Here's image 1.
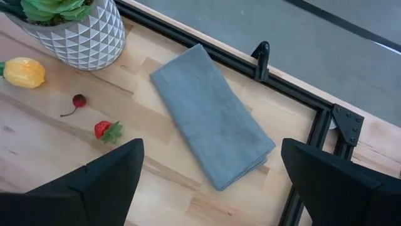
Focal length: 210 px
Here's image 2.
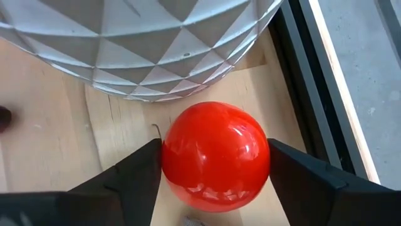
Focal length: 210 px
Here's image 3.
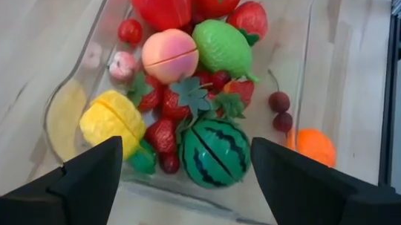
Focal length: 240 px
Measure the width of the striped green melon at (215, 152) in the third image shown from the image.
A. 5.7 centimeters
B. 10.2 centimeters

A

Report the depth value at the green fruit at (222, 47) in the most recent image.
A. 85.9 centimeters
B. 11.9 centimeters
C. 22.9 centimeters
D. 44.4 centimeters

C

